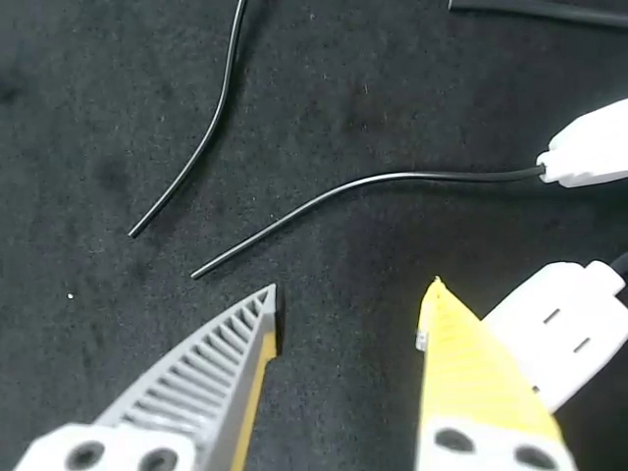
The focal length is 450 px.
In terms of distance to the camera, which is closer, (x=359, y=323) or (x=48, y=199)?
(x=359, y=323)

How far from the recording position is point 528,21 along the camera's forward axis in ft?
0.54

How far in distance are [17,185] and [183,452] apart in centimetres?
16.6

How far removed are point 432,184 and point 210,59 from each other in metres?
0.10

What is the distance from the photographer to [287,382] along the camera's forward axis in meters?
0.17

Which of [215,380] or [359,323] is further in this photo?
[359,323]

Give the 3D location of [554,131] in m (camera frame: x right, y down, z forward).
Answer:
(0.089, -0.035, 0.160)

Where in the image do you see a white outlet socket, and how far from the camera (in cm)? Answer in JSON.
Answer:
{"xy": [553, 328], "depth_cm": 13.6}

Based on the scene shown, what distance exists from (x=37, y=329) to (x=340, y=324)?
0.12 m

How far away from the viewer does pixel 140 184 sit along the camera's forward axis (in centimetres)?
18.1

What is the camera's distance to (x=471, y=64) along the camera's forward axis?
16.6cm

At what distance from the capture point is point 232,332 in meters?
0.11

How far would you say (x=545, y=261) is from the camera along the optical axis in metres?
0.16

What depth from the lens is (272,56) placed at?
17.7 cm

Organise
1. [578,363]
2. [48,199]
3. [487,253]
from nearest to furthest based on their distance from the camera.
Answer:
[578,363] → [487,253] → [48,199]

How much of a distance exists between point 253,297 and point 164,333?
0.237 feet

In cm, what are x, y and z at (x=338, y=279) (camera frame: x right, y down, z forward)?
(1.3, 1.8, 16.7)

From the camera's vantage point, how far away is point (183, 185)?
179 millimetres
